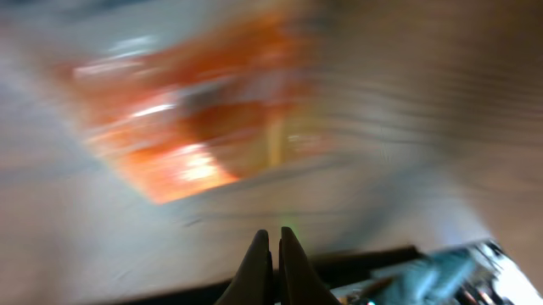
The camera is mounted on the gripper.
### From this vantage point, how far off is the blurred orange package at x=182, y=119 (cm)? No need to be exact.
The depth is 10 cm.

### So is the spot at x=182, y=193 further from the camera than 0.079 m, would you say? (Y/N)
Y.

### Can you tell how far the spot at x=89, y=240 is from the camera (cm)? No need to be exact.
Estimated at 15 cm.

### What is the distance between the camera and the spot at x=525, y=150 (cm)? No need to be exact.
22 cm, roughly.

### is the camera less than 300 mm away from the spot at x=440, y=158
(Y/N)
Y.

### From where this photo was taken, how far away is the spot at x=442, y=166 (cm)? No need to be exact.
Somewhere near 20 cm.

